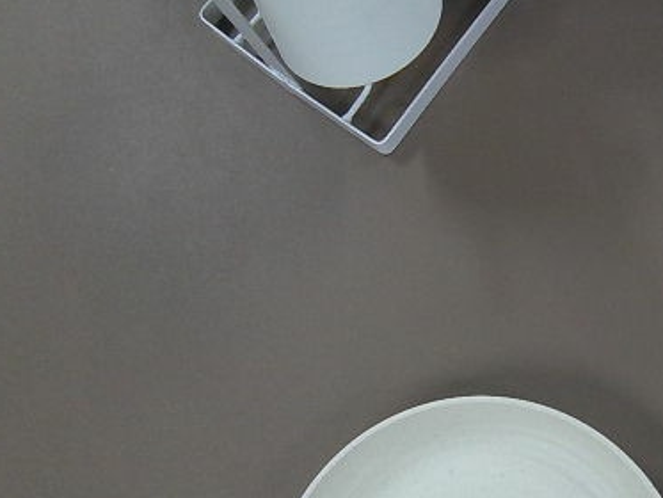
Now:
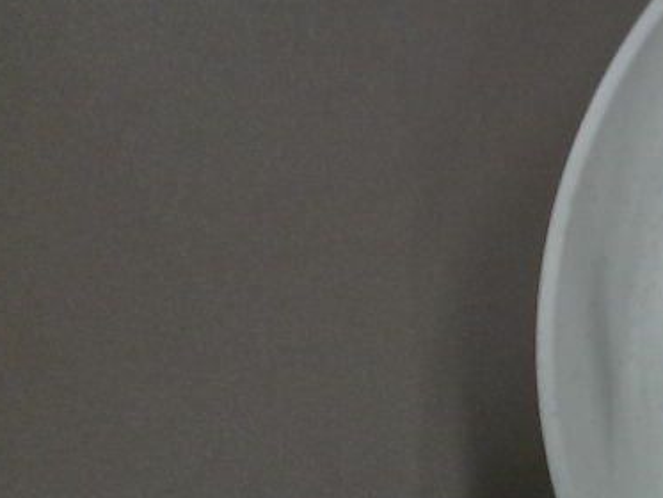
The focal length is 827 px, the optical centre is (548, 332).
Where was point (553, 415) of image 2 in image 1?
out of view
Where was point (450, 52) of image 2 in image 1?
[254, 485]
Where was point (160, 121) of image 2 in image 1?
out of view
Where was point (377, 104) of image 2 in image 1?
out of view
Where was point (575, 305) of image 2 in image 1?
out of view
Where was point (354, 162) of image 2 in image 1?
out of view
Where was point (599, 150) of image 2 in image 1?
out of view
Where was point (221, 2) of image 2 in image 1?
[164, 466]
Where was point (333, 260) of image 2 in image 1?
out of view
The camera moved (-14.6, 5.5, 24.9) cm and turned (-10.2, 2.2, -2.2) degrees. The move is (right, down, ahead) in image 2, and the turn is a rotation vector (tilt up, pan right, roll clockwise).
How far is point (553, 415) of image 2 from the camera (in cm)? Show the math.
In image 1: out of view, so can't triangulate
Estimated depth: about 14.2 cm
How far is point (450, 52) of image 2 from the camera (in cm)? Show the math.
In image 1: (254, 485)
Lens distortion: small
With the camera's turn undone = (254, 485) rotated by (10.2, -2.2, 2.2) degrees = (220, 325)
Shift in y = 325 - 52 = 273 px
Pixels from centre = 325 - 332 = -7 px
Depth = (focal length * move down - pixels from centre * move ahead) / shift = (827 * 5.5 - (-7) * 24.9) / 273 = (4548.5 - (-174.3)) / 273 = 4722.8 / 273 = 17.3 cm
